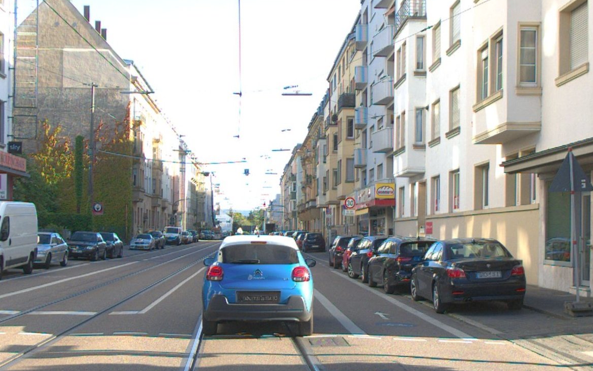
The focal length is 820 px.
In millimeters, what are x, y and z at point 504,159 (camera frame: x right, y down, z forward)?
(6589, -781, 26098)

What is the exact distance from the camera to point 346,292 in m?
21.5

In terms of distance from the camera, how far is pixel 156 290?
69.7 ft

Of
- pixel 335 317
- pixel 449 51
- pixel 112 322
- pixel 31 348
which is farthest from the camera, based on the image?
pixel 449 51

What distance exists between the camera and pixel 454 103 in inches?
1317

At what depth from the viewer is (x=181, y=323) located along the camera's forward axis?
13.7 m

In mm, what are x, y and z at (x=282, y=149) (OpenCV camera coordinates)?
(-1309, -3152, 74751)

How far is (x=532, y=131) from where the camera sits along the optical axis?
76.1ft

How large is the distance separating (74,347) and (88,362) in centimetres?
139

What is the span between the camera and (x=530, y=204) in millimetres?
23323

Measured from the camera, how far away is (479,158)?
28975 millimetres

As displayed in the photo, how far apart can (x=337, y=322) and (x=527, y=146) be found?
11.8 m

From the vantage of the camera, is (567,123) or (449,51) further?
(449,51)

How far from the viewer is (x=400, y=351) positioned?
10.9 metres

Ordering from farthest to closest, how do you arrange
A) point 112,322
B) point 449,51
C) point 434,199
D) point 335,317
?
point 434,199 → point 449,51 → point 335,317 → point 112,322

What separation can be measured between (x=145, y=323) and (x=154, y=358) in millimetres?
3750

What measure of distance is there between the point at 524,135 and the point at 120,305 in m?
13.0

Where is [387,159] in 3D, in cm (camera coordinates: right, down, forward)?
(544, -146, 4938)

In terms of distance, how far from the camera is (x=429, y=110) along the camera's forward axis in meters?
37.2

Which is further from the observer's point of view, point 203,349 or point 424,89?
point 424,89

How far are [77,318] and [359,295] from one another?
27.6 feet

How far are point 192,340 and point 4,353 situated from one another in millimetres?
2606

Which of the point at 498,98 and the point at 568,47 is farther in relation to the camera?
the point at 498,98
